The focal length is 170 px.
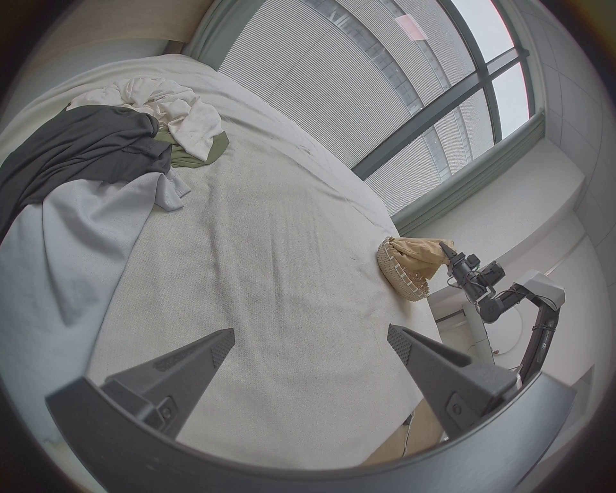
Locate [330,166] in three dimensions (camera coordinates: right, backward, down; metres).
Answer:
(0.126, -0.834, -0.434)

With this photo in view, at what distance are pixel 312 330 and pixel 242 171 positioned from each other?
0.335 metres

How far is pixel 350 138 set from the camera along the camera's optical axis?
1171 mm

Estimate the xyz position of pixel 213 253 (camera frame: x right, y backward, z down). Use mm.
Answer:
(-124, -201, 9)

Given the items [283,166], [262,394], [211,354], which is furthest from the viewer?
[283,166]

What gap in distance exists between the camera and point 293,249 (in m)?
0.310

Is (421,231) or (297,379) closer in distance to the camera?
(297,379)

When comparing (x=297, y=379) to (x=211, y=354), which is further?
(x=297, y=379)

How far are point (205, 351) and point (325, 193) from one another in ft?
1.800

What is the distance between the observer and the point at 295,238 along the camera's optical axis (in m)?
0.328

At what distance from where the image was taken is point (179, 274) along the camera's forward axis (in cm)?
15.8

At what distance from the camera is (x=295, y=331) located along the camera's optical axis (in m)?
0.224

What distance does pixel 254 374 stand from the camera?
0.154 meters

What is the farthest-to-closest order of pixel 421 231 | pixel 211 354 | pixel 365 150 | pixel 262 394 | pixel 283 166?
pixel 421 231
pixel 365 150
pixel 283 166
pixel 262 394
pixel 211 354

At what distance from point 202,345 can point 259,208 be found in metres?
0.270

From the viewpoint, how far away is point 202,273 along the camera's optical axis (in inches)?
7.04

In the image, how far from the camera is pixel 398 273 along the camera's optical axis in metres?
0.471

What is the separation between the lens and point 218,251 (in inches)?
8.14

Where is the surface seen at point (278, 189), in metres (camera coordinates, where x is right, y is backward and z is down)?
(-0.067, -0.376, -0.135)

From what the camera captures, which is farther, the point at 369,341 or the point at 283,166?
the point at 283,166

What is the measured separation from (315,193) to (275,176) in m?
0.144

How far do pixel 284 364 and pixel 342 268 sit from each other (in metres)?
0.254

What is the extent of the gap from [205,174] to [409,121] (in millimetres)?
1577
